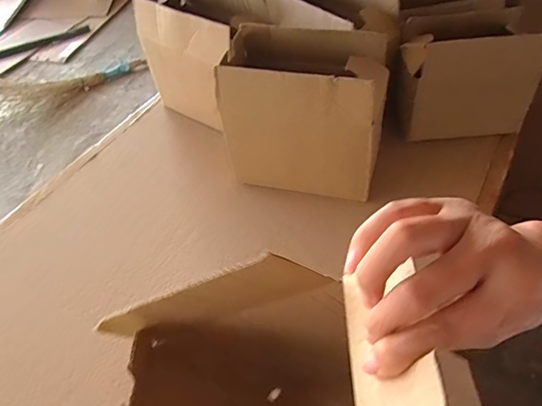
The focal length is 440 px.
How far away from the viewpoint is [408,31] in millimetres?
750

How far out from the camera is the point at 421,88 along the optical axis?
2.367 ft

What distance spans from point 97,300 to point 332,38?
1.672 feet

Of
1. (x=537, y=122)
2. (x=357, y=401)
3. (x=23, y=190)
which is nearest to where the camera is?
(x=357, y=401)

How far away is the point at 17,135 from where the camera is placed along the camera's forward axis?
224.6cm

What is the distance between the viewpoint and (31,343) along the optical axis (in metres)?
0.615

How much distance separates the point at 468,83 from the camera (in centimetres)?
70.2

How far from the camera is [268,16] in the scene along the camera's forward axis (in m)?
0.766

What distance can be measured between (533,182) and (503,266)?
3.606 ft

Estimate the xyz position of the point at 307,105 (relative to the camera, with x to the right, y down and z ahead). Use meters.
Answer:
(0.049, -0.133, 0.605)

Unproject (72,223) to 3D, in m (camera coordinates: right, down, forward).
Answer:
(-0.325, 0.033, 0.739)

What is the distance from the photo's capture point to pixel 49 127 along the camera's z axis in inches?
89.20

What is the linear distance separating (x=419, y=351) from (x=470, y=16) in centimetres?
67.9

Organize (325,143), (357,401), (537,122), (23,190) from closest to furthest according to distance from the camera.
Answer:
(357,401) < (325,143) < (537,122) < (23,190)

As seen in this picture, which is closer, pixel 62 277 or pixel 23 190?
pixel 62 277

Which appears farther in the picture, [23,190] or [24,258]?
[23,190]

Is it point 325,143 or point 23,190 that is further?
point 23,190

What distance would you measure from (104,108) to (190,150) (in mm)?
1751

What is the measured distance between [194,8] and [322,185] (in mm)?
463

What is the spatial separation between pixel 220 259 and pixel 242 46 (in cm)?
33.8

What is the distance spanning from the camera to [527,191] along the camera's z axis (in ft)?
3.732

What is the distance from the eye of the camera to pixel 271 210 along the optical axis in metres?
0.673

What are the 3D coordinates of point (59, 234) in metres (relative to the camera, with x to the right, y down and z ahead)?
(-0.340, 0.051, 0.728)
